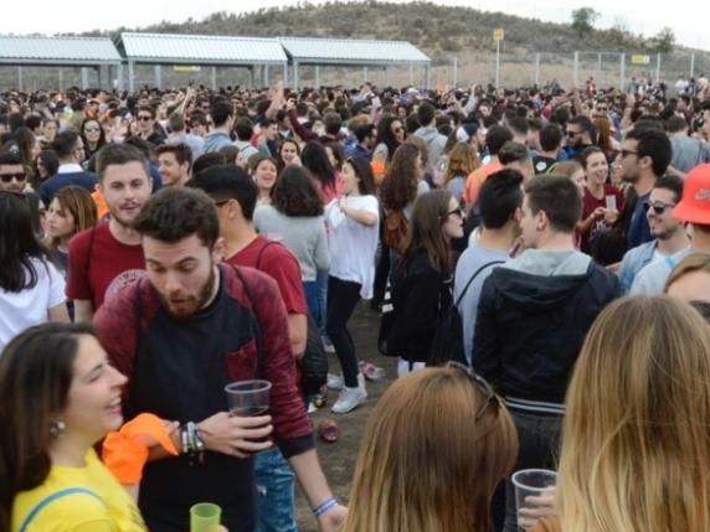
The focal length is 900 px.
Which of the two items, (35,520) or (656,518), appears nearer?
(656,518)

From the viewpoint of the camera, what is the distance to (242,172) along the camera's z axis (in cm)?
464

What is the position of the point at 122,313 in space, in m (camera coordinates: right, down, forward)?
(-0.74, 0.15, 2.91)

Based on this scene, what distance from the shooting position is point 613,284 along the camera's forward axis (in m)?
3.75

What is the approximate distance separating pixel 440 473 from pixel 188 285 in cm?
132

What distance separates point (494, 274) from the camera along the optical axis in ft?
12.4

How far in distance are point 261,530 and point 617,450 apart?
290cm

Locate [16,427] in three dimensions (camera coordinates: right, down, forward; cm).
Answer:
(-82, 39, 223)

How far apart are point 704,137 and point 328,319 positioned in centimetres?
635

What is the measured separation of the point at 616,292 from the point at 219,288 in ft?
5.63

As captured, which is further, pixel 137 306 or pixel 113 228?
pixel 113 228

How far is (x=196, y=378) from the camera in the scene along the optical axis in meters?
2.93

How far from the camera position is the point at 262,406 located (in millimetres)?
2837

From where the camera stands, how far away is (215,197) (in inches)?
176

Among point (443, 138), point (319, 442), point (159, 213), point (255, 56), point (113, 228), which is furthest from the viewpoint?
point (255, 56)

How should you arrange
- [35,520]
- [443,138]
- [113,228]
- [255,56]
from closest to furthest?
1. [35,520]
2. [113,228]
3. [443,138]
4. [255,56]

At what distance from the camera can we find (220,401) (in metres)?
2.96

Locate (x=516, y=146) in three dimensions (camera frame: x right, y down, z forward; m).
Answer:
(1.25, -0.92, 6.86)

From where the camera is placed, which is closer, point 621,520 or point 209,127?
point 621,520

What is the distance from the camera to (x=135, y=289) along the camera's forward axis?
2.94 m

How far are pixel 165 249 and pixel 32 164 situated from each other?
691 centimetres

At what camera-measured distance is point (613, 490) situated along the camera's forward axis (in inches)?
62.7

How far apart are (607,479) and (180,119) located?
988 centimetres
